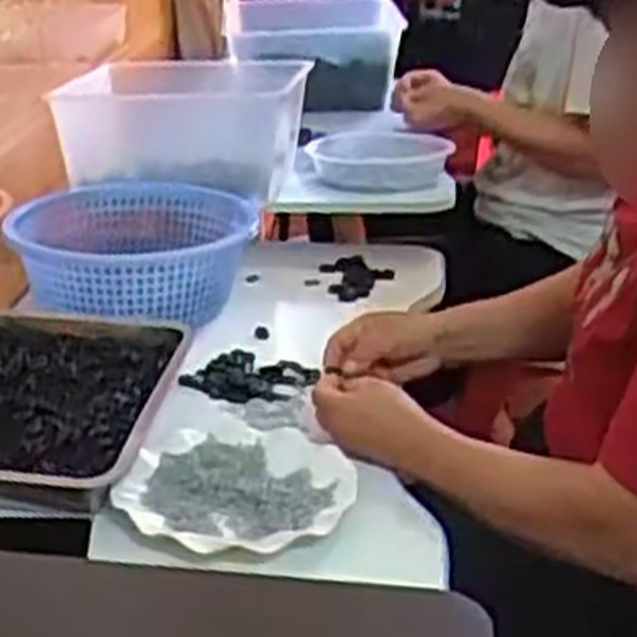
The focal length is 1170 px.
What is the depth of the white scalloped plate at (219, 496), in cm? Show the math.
Edge pixels: (109, 493), (357, 493)
Actual size ≈ 20.0 cm
Size in pixels = 357 - 109 = 248 px
Distance = focal length · actual size / size in pixels = 1170 · 20.0 / 248 = 94.4 cm
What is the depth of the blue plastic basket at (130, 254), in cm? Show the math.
Edge pixels: (1, 229), (242, 259)
Actual size ≈ 27.5 cm
Size in pixels = √((242 - 1)² + (259 - 229)²) = 243 px
Distance = focal length · actual size / size in pixels = 1170 · 27.5 / 243 = 132.4 cm
